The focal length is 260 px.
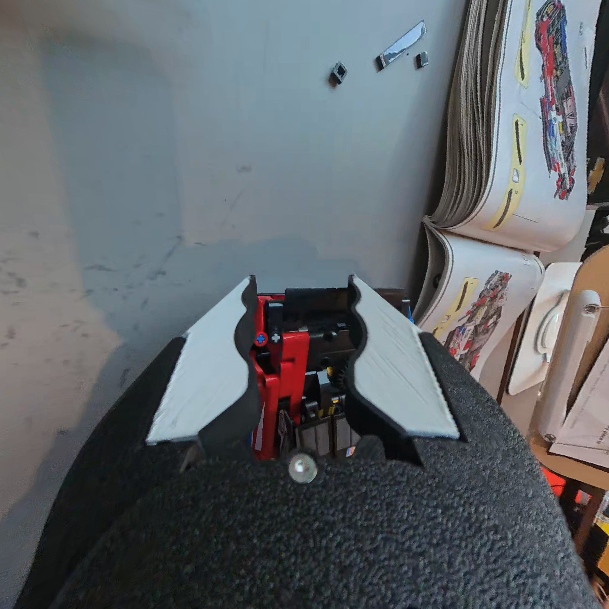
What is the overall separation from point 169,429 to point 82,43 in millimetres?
161

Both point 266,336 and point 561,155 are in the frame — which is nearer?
point 266,336

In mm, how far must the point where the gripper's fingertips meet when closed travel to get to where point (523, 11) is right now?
259

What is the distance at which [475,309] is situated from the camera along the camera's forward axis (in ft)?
0.85

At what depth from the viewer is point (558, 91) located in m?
0.23

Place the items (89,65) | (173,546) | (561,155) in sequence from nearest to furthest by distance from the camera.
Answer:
(173,546) < (89,65) < (561,155)

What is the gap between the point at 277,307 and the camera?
5.31 inches

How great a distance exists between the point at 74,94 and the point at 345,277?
0.18 metres

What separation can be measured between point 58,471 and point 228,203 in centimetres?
18.0

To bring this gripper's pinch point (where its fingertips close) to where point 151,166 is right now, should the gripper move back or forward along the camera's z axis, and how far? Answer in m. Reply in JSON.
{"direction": "back", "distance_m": 0.023}

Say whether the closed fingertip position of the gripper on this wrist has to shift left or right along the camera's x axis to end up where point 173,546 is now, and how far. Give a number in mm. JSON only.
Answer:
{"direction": "left", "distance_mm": 21}

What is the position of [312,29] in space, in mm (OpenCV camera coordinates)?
(5, -160, 149)

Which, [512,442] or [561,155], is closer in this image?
[512,442]

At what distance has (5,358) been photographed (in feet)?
0.40

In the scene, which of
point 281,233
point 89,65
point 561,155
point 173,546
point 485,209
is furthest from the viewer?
point 561,155

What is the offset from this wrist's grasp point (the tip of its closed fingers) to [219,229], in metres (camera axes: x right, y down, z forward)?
(-0.050, -0.031, 0.000)

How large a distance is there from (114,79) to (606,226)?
8.043ft

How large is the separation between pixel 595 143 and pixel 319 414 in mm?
479

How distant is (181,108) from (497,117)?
208mm

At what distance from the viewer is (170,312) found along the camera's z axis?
152 mm

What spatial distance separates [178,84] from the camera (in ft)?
0.42

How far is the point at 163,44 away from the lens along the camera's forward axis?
0.395 feet

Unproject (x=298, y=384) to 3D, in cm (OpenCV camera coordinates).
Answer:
(-0.3, 4.6, 14.6)

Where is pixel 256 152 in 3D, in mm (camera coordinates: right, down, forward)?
(-29, -90, 152)

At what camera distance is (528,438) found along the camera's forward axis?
1.264 ft

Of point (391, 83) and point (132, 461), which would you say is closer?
point (132, 461)

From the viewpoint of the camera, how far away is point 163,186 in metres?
0.14
